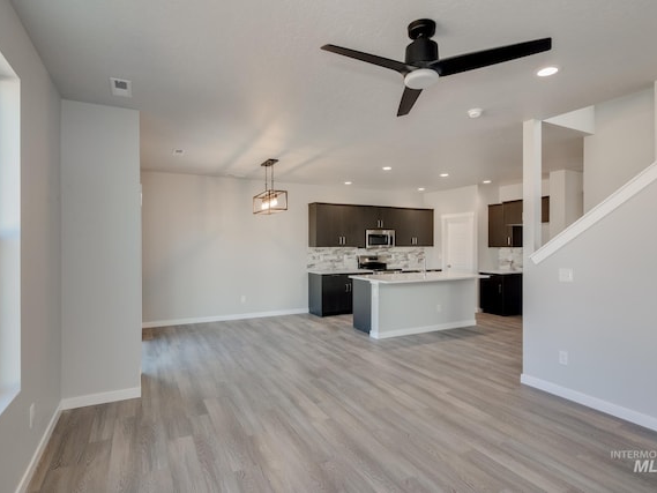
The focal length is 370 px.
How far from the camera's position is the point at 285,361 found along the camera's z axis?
4.40 meters

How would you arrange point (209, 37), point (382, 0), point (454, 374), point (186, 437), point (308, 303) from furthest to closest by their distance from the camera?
point (308, 303)
point (454, 374)
point (186, 437)
point (209, 37)
point (382, 0)

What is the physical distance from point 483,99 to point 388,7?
163 cm

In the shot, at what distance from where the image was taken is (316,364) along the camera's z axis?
431 cm

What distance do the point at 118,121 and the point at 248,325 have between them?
13.1 ft

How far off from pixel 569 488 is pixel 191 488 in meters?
2.16

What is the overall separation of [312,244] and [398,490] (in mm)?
5632

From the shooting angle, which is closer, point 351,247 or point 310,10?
point 310,10

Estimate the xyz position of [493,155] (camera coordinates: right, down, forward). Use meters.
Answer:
(2.33, -1.29, 5.19)

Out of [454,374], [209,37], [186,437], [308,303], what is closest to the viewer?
[209,37]

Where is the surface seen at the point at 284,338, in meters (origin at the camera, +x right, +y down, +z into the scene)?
(-0.65, 1.37, 5.46)

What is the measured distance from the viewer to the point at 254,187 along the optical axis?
23.3 feet

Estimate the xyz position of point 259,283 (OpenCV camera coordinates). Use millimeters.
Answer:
(-1338, 715, 7095)

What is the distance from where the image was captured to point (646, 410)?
9.32 ft

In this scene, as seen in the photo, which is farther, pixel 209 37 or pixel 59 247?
pixel 59 247

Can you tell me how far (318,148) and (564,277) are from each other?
311cm

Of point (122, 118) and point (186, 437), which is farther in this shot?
point (122, 118)

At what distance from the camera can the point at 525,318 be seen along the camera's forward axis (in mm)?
3763

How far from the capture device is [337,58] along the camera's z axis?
2.50 m

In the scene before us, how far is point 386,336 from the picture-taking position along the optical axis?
18.2ft

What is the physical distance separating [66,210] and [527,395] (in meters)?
4.42

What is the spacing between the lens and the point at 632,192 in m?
2.93

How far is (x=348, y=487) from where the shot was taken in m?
2.12
